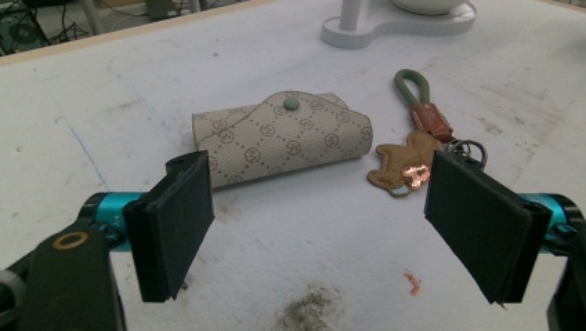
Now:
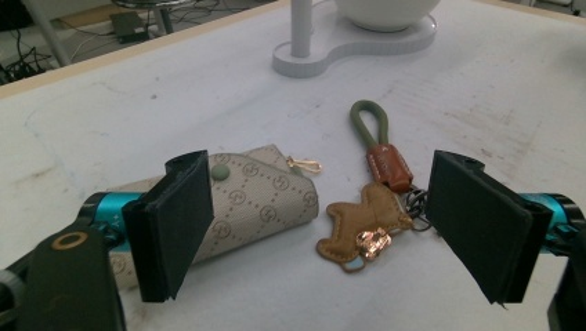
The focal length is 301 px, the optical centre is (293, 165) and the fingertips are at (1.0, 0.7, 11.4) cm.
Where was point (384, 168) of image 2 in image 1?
[427, 121]
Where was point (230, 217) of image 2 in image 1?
[300, 138]
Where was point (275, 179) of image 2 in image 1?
[338, 114]
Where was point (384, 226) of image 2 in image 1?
[428, 164]
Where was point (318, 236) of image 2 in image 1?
[369, 168]
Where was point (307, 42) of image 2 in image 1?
[355, 17]
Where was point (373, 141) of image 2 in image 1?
[416, 101]
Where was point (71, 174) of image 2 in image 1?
[152, 107]
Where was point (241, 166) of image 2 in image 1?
[308, 102]
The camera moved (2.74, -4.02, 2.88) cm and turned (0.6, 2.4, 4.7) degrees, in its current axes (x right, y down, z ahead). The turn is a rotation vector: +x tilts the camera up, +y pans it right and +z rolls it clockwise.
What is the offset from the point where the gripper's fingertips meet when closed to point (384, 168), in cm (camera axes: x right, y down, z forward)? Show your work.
Same point in image 1: (427, 121)
Lens distortion: small
Corrected for the turn = (427, 121) rotated by (-0.6, -2.4, -4.7) degrees = (408, 115)
Shift in y = 115 - 168 = -53 px
Pixels from centre = 115 - 165 = -50 px
Depth = (focal length * move down - pixels from centre * move ahead) / shift = (301 * (-4.02) - (-50) * 2.88) / (-53) = (-1210.02 - (-144)) / (-53) = -1066.02 / (-53) = 20.1 cm
Right of the camera = (x - centre x) * depth / focal length = (384 - 293) * 20.1 / 301 = 6.1 cm
Down from the camera = (y - centre y) * depth / focal length = (168 - 165) * 20.1 / 301 = 0.2 cm
Offset = (right, down, depth) - fingertips = (6.1, 0.2, 20.1) - (1.0, 0.7, 11.4) = (5.1, -0.5, 8.7) cm
Between the fingers? no
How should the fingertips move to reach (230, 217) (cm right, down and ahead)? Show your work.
Same point in image 1: (300, 138)
Lens distortion: small
Corrected for the turn = (300, 138) rotated by (-0.6, -2.4, -4.7) degrees = (285, 141)
Shift in y = 141 - 217 = -76 px
Pixels from centre = 141 - 165 = -24 px
Depth = (focal length * move down - pixels from centre * move ahead) / shift = (301 * (-4.02) - (-24) * 2.88) / (-76) = (-1210.02 - (-69.12)) / (-76) = -1140.9 / (-76) = 15.0 cm
Right of the camera = (x - centre x) * depth / focal length = (230 - 293) * 15.0 / 301 = -3.1 cm
Down from the camera = (y - centre y) * depth / focal length = (217 - 165) * 15.0 / 301 = 2.6 cm
Offset = (right, down, depth) - fingertips = (-3.1, 2.6, 15.0) - (1.0, 0.7, 11.4) = (-4.1, 1.9, 3.6) cm
Between the fingers? no
